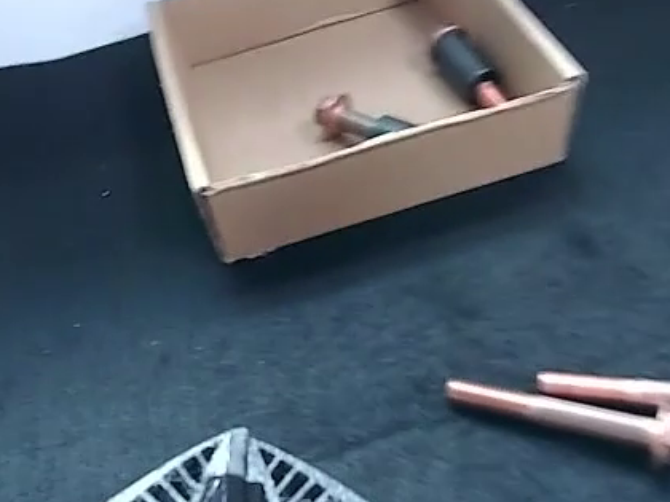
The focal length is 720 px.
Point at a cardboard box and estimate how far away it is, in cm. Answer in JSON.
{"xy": [249, 51], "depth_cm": 37.5}
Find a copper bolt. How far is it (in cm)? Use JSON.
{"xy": [664, 434], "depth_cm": 21.1}
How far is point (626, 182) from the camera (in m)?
0.292
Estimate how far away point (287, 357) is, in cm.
25.6
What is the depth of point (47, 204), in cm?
31.9
